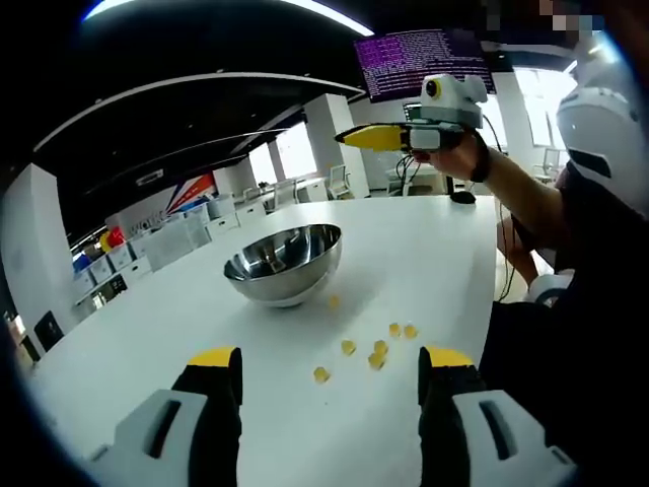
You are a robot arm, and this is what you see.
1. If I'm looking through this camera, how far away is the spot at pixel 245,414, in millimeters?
158 mm.
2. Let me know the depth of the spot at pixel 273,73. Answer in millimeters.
2382 mm.
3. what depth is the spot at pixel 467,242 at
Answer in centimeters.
37 cm.
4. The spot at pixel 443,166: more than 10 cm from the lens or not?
Yes.
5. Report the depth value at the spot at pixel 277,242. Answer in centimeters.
40 cm.
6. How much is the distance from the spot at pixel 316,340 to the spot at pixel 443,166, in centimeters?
29 cm.
